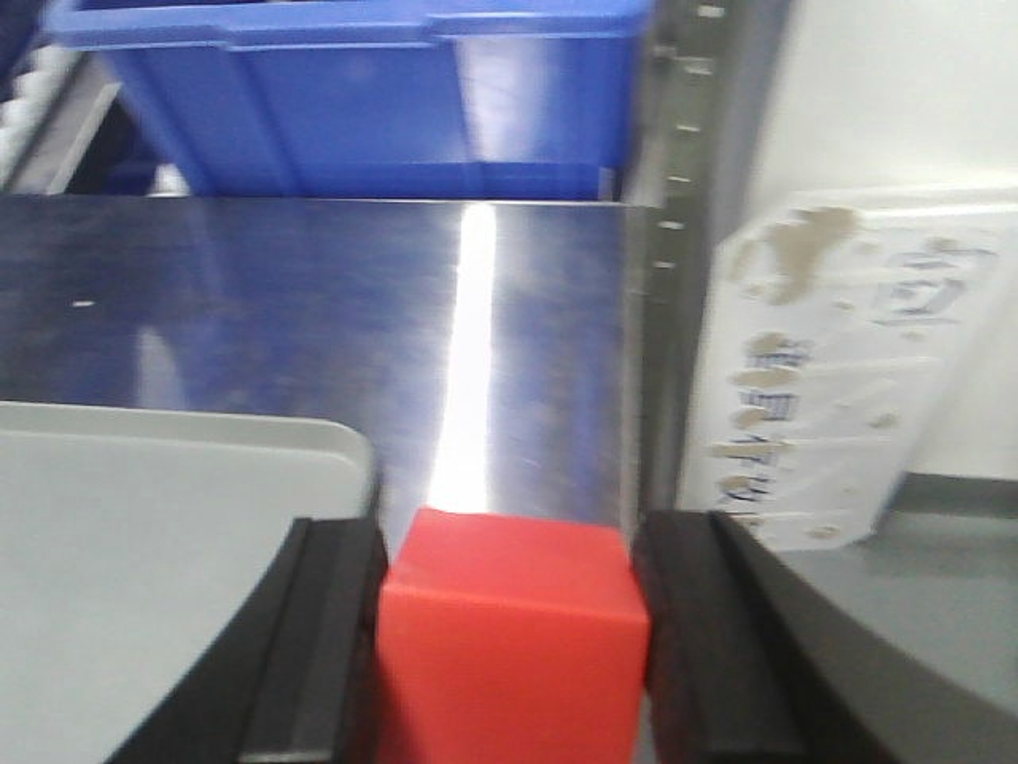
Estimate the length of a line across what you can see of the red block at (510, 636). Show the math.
Physical size: about 3.2 cm
Endpoints: (379, 636), (648, 636)
Apparent size = 648 - 379 = 269 px
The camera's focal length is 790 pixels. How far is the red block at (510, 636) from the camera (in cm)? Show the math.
Distance = focal length * physical size / apparent size = 790 * 3.2 / 269 = 9.4 cm
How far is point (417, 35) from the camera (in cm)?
44.5
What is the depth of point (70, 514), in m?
0.394
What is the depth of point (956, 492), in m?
1.139
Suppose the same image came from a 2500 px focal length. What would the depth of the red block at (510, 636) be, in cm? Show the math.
Distance = focal length * physical size / apparent size = 2500 * 3.2 / 269 = 29.7 cm
